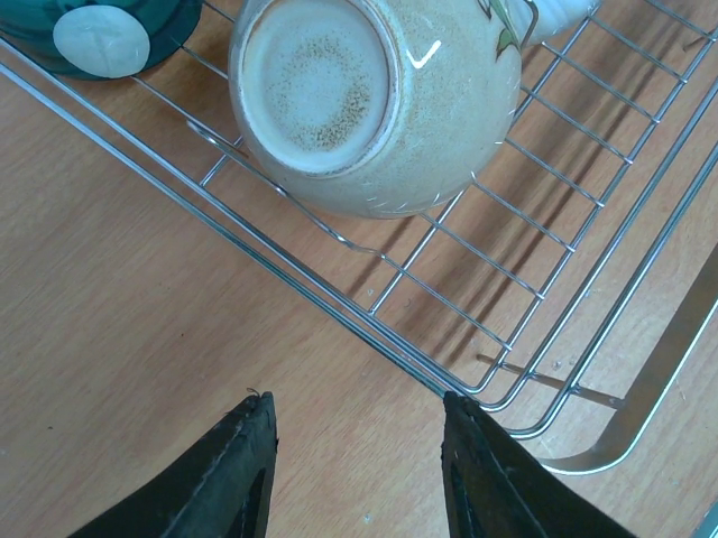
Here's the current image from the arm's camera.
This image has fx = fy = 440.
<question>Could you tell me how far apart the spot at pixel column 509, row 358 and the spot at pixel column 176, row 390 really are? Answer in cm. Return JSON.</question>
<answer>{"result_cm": 17.8}</answer>
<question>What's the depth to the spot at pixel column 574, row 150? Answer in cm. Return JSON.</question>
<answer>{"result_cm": 25.7}</answer>
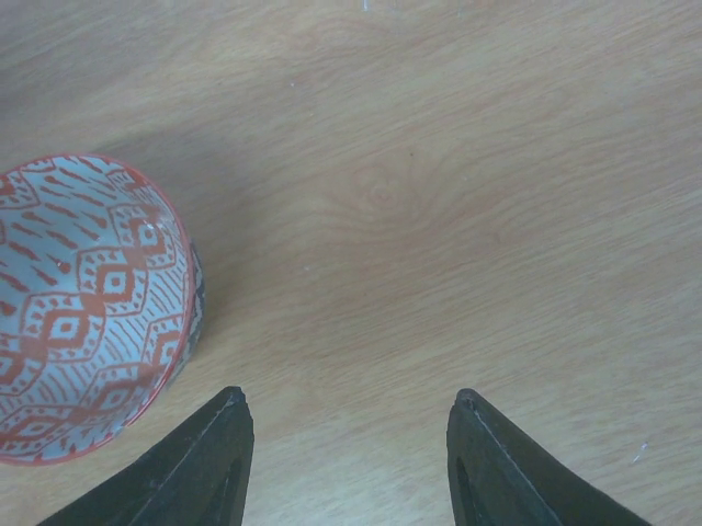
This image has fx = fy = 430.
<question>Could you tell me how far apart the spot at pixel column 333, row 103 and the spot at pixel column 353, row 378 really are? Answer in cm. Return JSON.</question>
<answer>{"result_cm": 13.9}</answer>
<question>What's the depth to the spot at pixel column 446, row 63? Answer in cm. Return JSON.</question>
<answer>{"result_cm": 22.1}</answer>
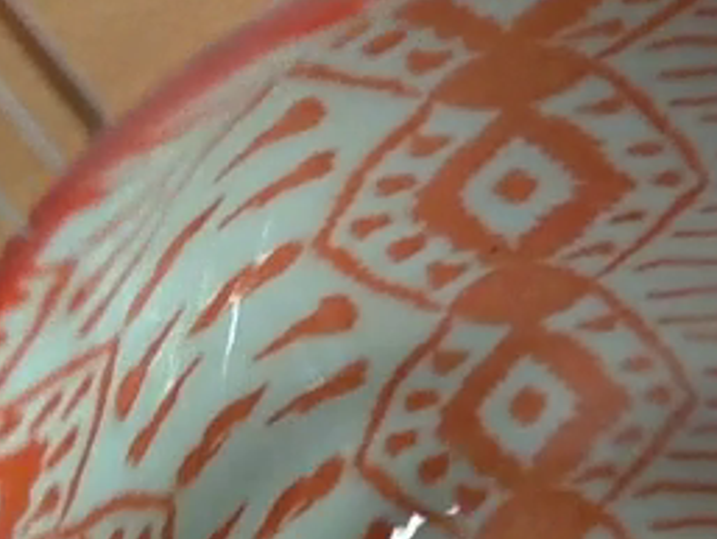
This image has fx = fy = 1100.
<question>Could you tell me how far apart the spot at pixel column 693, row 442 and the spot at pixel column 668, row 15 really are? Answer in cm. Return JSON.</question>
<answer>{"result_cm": 6.0}</answer>
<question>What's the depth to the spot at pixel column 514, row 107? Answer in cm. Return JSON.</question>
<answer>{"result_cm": 10.2}</answer>
